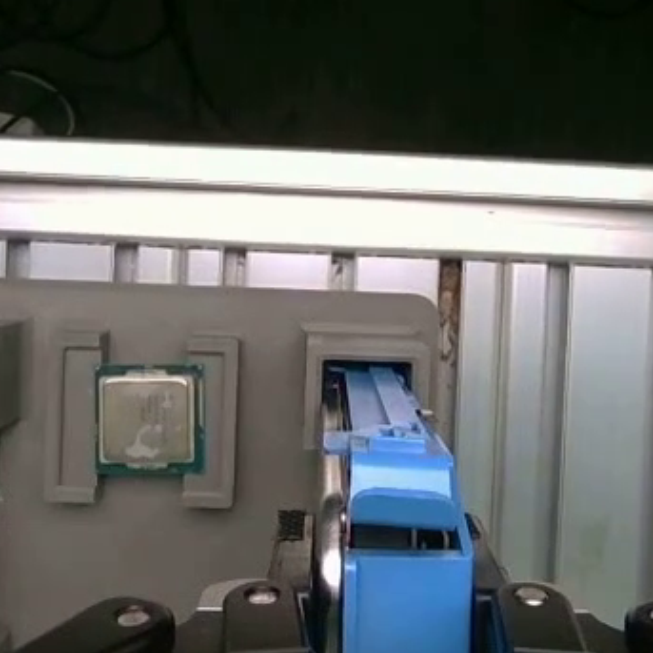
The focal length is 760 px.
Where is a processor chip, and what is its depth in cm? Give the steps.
Location: (147, 404)
Edge pixels: (148, 367), (150, 473)
Size in the image = sqrt((150 - 148)^2 + (473 - 367)^2) = 106 px
Actual size: about 3.7 cm
Depth = focal length * actual size / size in the image = 760 * 3.7 / 106 = 26.5 cm
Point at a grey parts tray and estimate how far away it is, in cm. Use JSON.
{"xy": [84, 537], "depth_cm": 26.7}
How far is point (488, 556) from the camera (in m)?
0.128
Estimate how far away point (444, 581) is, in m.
0.116
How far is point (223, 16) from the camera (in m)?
1.109
